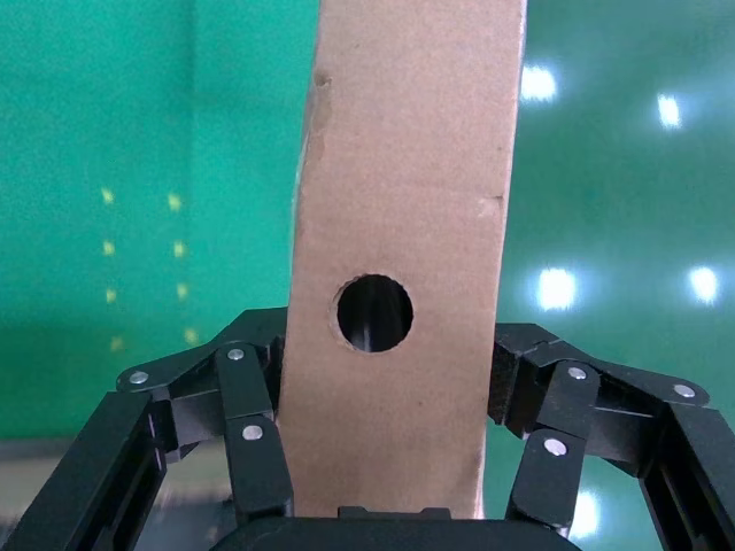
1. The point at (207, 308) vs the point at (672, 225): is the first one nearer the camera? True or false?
True.
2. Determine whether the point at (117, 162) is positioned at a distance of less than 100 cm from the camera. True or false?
True.
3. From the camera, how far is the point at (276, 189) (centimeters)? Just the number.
59.4
